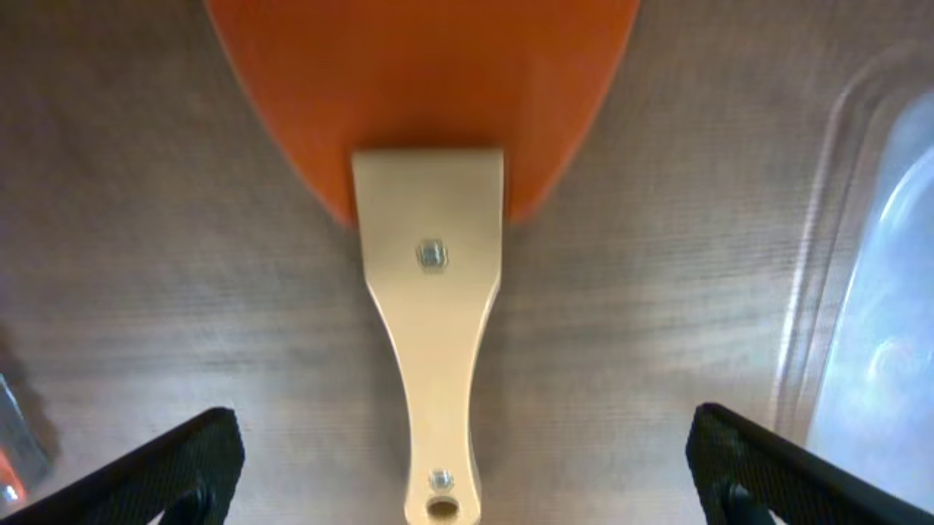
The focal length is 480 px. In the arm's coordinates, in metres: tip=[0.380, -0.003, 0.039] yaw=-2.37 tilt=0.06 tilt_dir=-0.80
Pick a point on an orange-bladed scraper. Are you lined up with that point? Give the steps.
Orange-bladed scraper: pixel (426, 96)
Spot straight below the gripper: (464, 346)
Gap right in the image ≈ -0.009 m
Gap up in the image ≈ 0.061 m
Image right, in the arm's axes = (cos(yaw), sin(yaw)) = (cos(-2.37), sin(-2.37)) = (-0.717, -0.697)
Image up, in the arm's axes = (-sin(yaw), cos(yaw)) = (0.697, -0.717)
Move = gap right × image right + gap up × image up = -0.009 × (-0.717, -0.697) + 0.061 × (0.697, -0.717) = (0.049, -0.037) m
New position = tip + move = (0.380, -0.003) + (0.049, -0.037) = (0.429, -0.040) m
Length of the move = √(0.049² + (-0.037)²) = 0.061 m
Lined up (within 0.02 m)? 0.061 ≥ 0.02, so no
